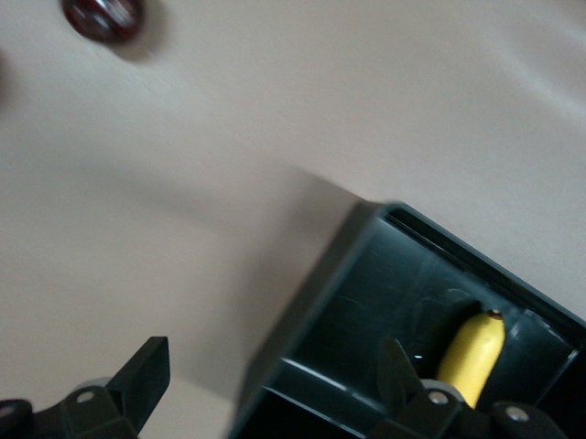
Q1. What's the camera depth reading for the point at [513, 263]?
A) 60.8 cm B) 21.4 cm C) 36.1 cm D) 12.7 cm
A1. C)

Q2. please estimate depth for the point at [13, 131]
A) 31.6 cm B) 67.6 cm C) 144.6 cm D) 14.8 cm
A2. A)

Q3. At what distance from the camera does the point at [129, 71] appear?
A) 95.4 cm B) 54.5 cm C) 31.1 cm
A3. C)

